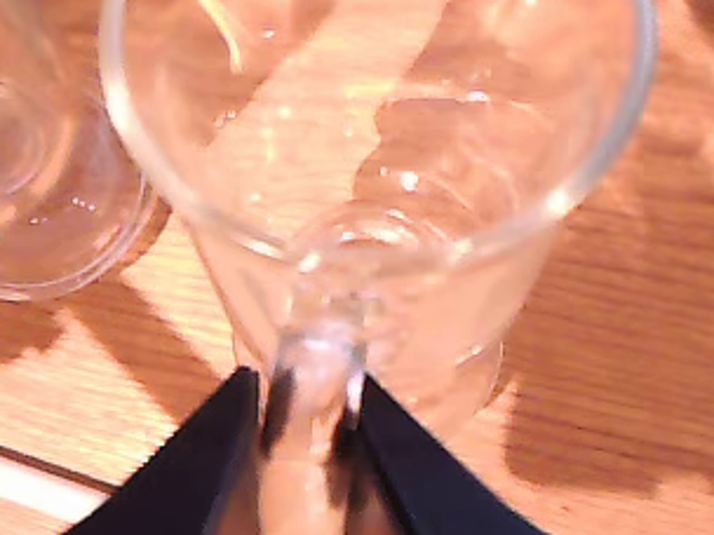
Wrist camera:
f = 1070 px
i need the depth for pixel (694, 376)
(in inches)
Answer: 8.9
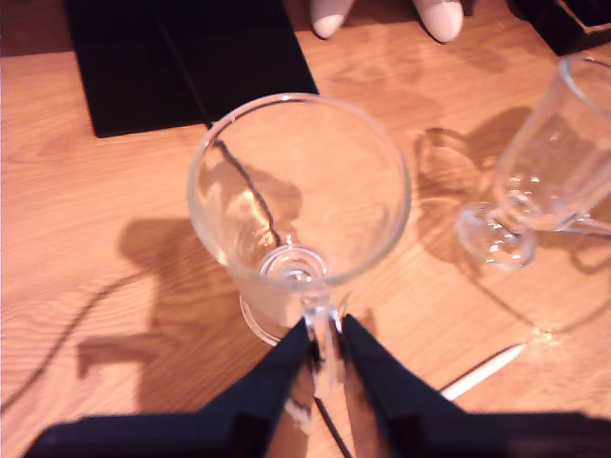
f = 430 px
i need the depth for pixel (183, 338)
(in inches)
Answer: 11.0
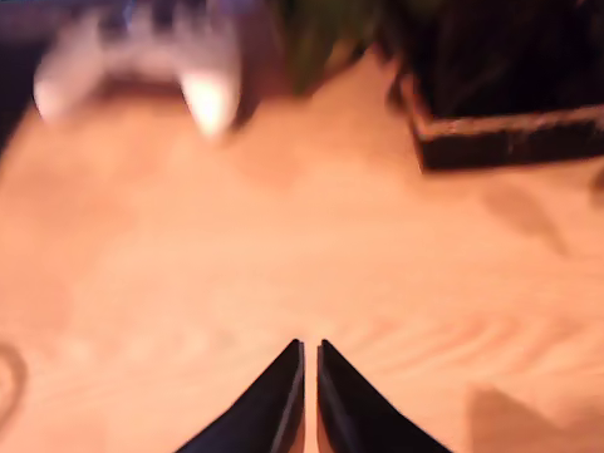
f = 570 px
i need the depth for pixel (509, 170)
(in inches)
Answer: 14.0
